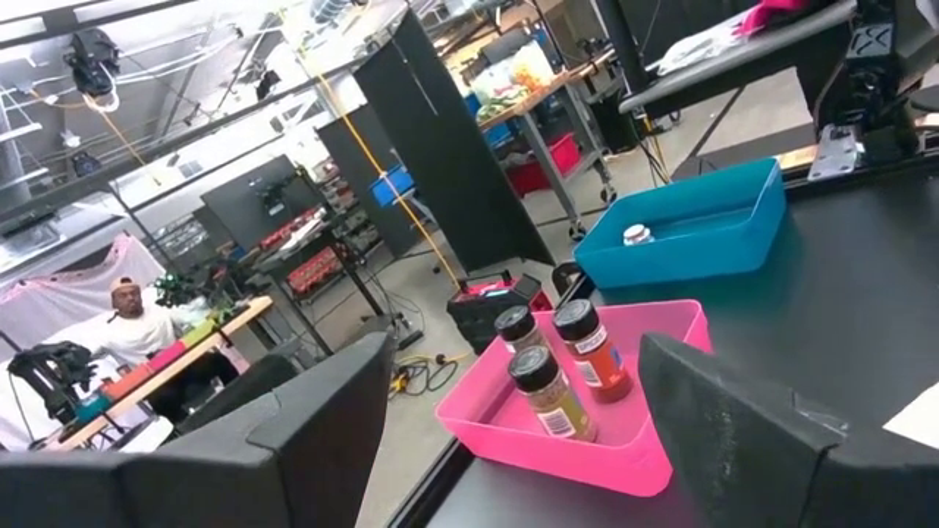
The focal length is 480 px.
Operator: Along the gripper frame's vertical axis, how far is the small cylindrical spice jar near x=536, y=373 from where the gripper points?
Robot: 17.9 cm down
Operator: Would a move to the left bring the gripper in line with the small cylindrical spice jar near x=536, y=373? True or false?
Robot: false
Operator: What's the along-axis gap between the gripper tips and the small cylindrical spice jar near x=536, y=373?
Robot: 27.3 cm
